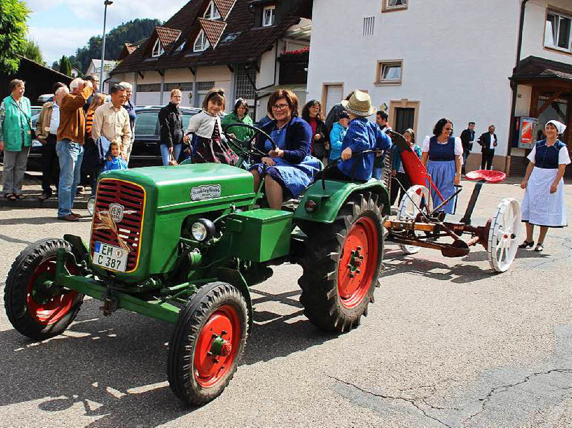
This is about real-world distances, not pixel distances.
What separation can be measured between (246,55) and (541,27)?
13.7m

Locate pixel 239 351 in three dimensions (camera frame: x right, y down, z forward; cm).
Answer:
(-27, 81, 365)

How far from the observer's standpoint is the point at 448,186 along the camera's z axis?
28.5ft

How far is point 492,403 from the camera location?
377cm

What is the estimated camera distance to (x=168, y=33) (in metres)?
37.6

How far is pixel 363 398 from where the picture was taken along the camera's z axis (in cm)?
369

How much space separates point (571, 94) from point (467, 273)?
20.3 m

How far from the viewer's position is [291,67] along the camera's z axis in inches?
1210

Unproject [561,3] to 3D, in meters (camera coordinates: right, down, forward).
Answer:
(10.39, -7.94, 23.33)

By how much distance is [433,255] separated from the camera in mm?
8227

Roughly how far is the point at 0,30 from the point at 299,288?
11322 mm

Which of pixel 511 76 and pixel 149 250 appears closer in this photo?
pixel 149 250

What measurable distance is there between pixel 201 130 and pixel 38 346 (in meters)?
3.95

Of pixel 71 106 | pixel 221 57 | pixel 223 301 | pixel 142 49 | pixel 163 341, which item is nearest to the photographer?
pixel 223 301

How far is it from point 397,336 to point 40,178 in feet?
26.4

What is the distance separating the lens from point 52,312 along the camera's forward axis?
4230 mm

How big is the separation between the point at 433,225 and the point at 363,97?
263 centimetres

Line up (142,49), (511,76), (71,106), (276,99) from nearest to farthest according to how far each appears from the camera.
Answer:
(276,99) < (71,106) < (511,76) < (142,49)

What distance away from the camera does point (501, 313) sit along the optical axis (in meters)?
5.65

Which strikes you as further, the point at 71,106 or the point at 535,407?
the point at 71,106

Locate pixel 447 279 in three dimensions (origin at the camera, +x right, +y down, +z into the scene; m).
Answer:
(1.79, 0.73, 6.86)

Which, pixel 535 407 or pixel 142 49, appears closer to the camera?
pixel 535 407

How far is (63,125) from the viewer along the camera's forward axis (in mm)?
8570
